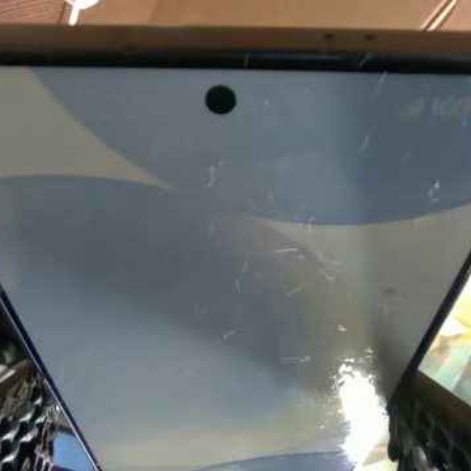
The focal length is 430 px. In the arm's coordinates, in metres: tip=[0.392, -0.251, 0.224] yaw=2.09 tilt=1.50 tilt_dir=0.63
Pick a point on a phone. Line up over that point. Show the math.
Phone: pixel (226, 190)
Where the gripper would land: (228, 386)
Offset right in the picture ~ 0.042 m
Offset up in the picture ~ 0.022 m
Picture right, in the arm's axes = (cos(yaw), sin(yaw)) = (cos(2.09), sin(2.09)) = (-0.496, 0.868)
Picture up, in the arm's axes = (-sin(yaw), cos(yaw)) = (-0.868, -0.496)
Move = offset right * picture right + offset up * picture up = 0.042 * (-0.496, 0.868) + 0.022 * (-0.868, -0.496) = (-0.040, 0.026) m
New position = tip + move = (0.392, -0.251) + (-0.040, 0.026) = (0.352, -0.225) m
Length of the move = sqrt((-0.040)**2 + 0.026**2) = 0.048 m
Lined up before moving (within 0.02 m)? 0.048 >= 0.02, so no
